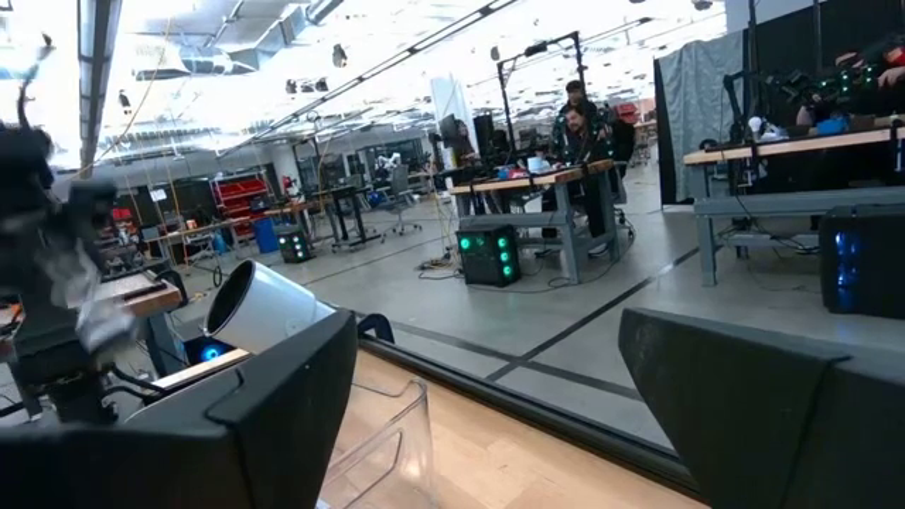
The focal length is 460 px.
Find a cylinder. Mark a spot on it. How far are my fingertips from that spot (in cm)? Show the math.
Where the fingertips would meet: at (495, 330), depth ~ 10.9 cm
Cylinder: at (265, 308), depth ~ 55.2 cm
Forward = object depth - fingertip depth = 55.2 - 10.9 = 44.3 cm
Right of the fingertips ~ -23.4 cm
Down from the fingertips ~ 5.0 cm
Distance = sqrt(forward**2 + right**2 + down**2) = sqrt(44.3**2 + (-23.4)**2 + 5.0**2) = 50.3 cm
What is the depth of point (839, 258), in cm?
217.1
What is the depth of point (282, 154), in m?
5.565
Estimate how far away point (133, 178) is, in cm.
484.0
